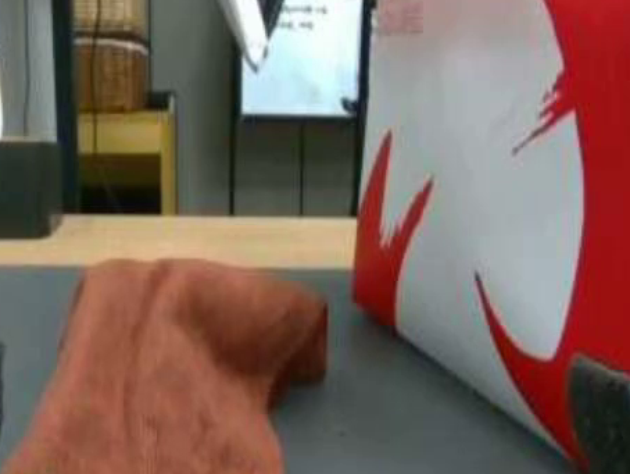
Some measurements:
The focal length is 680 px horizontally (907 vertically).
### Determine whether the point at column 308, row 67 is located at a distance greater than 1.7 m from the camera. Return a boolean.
true

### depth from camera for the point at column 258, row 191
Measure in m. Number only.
2.94

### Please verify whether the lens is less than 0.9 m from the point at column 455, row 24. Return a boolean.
true

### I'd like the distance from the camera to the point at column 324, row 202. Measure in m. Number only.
2.99

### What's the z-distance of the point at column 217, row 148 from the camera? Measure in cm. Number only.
290

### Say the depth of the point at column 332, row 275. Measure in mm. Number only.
576

